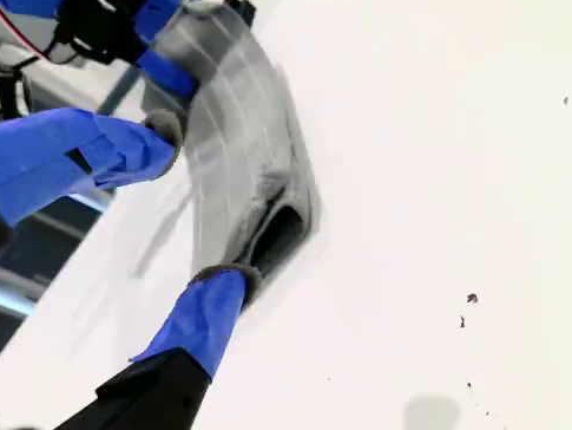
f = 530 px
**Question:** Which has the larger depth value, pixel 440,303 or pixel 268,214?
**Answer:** Pixel 268,214.

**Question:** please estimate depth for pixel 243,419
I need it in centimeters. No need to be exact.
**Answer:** Approximately 25 centimetres.

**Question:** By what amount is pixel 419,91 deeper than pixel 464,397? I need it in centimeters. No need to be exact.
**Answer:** Approximately 9 centimetres.

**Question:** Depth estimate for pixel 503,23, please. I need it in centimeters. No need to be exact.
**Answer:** Approximately 22 centimetres.

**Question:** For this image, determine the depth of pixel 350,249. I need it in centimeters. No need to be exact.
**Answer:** Approximately 24 centimetres.

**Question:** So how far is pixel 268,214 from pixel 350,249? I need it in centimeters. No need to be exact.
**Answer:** Approximately 6 centimetres.

